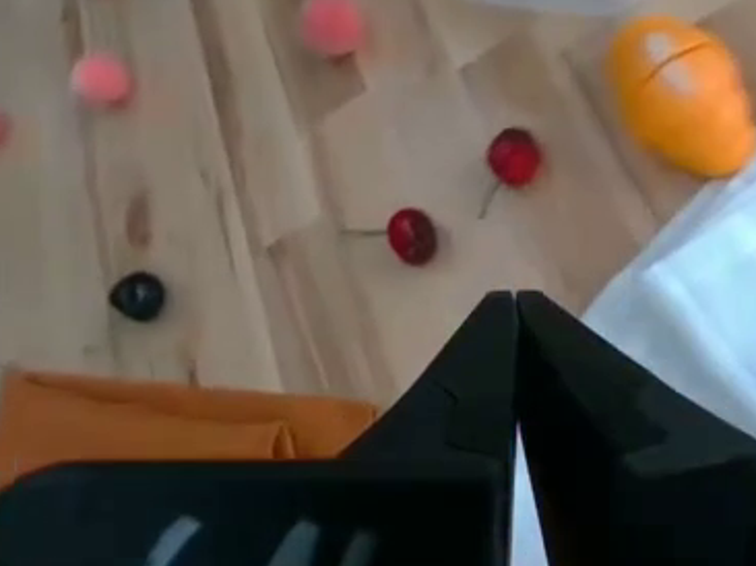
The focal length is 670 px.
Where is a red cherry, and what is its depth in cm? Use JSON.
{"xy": [414, 242], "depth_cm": 27.8}
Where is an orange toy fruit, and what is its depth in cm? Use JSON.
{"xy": [672, 67], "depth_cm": 23.7}
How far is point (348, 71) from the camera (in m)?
0.34
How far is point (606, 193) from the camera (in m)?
0.27
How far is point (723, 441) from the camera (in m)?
0.06
